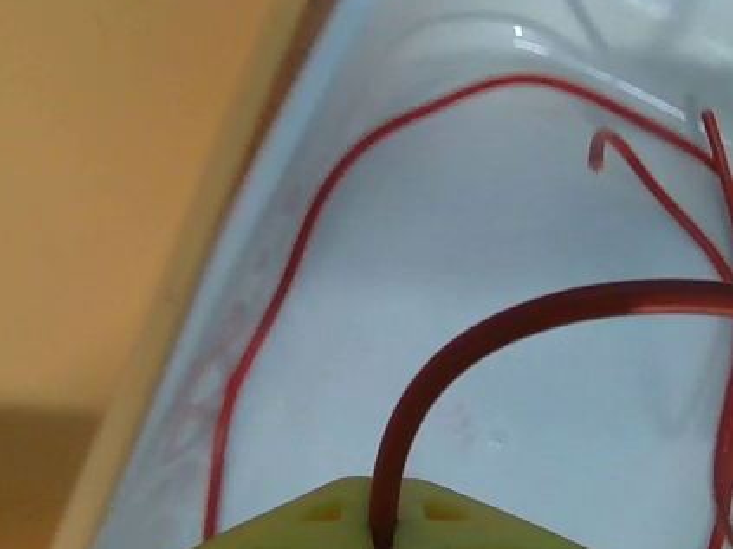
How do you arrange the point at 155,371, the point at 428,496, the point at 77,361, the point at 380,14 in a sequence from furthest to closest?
the point at 77,361 > the point at 380,14 > the point at 155,371 > the point at 428,496

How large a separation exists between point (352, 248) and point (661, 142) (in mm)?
95

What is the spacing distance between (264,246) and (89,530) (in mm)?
86

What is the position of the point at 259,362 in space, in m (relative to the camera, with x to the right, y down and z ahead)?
(-0.029, 0.024, 0.183)

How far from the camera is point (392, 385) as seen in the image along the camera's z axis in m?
0.186

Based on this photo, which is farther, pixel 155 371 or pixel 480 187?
pixel 480 187

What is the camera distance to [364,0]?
0.424 ft

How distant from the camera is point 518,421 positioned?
188 mm

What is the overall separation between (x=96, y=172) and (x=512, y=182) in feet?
0.372

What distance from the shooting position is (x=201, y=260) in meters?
0.120

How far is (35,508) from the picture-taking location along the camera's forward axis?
173 millimetres

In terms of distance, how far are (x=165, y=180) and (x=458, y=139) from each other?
81 mm

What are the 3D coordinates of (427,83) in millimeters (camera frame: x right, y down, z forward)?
(17, -53, 189)

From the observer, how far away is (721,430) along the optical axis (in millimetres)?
192

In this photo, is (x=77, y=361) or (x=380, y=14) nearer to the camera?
(x=380, y=14)

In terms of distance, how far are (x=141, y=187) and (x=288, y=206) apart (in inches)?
1.54

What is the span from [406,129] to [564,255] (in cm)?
5.7

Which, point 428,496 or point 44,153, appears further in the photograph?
point 44,153

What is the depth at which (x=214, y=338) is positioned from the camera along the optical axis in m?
0.178

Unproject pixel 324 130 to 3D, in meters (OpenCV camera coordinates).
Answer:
(-0.011, -0.039, 0.182)

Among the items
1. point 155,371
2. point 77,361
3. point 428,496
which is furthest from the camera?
point 77,361

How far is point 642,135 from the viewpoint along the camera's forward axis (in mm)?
194

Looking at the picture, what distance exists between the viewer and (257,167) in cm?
12.4
